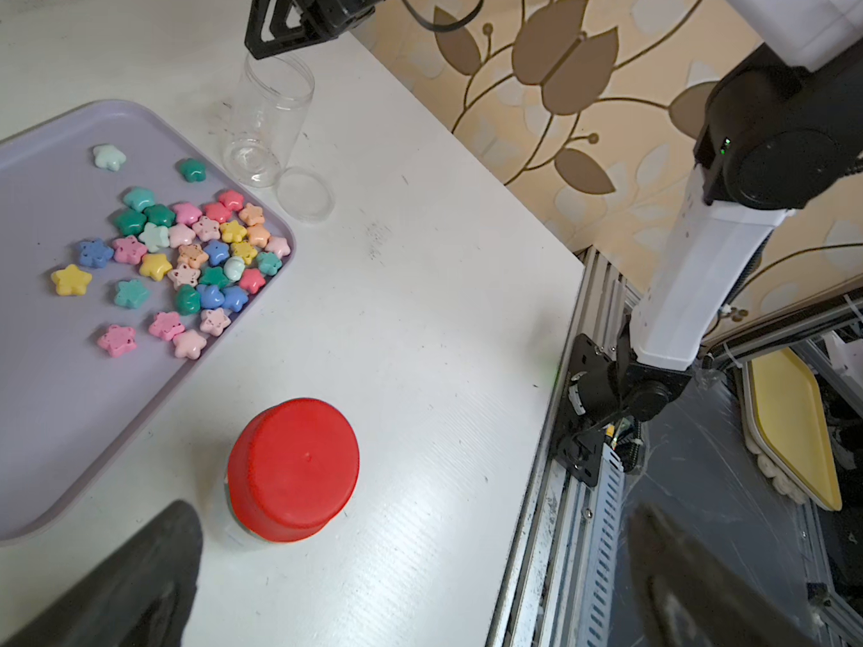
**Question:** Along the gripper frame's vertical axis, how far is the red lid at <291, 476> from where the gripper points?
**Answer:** down 0.101 m

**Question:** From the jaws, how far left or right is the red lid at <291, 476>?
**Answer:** left 0.066 m

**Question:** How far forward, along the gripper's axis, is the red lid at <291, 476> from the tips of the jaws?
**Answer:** around 0.097 m

